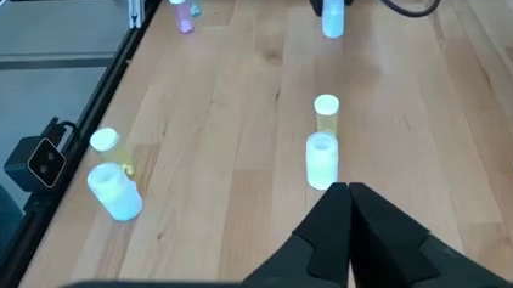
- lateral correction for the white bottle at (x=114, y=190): Left.
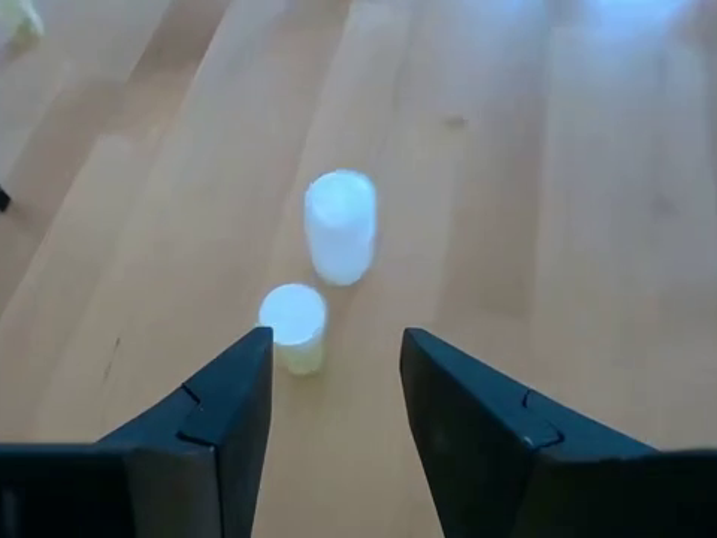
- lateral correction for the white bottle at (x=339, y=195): Right.
